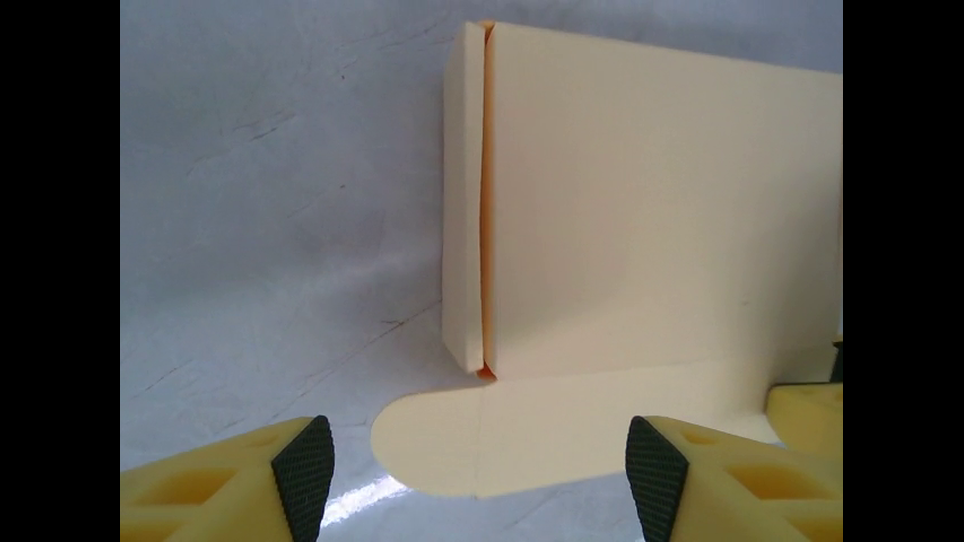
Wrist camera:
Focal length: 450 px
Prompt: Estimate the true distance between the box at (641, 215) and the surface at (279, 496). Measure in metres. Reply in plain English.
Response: Roughly 0.123 metres in a straight line.

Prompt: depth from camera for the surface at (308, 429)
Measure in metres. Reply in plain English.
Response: I'd estimate 0.082 metres.

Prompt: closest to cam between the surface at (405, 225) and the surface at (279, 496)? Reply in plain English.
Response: The surface at (279, 496) sits closer.

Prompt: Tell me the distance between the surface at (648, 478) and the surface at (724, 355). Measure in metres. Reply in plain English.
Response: About 0.095 metres apart.

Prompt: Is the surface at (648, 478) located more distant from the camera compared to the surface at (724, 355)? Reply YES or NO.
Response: NO

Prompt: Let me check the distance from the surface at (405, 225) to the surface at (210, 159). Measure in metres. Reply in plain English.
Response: approx 0.066 metres

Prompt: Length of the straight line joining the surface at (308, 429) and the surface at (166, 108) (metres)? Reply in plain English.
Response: Straight line: 0.119 metres.

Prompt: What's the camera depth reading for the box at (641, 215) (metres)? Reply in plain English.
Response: That's 0.142 metres.

